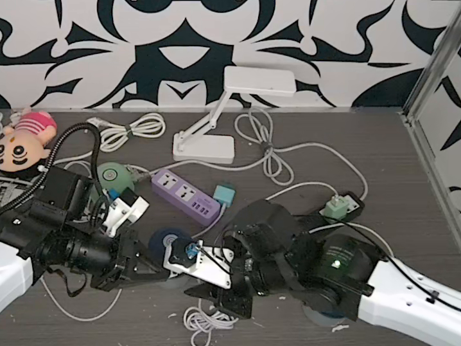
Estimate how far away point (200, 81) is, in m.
1.195
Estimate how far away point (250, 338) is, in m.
0.882
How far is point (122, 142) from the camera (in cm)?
114.2
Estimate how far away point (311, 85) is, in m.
1.218
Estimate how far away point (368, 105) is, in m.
1.250
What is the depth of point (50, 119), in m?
1.125
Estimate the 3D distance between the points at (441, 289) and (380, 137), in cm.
77.3
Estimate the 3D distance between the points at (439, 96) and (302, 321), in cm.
66.8
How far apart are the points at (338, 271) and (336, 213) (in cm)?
46.3
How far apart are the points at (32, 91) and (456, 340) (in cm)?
102.7
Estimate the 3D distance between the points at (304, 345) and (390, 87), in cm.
69.3
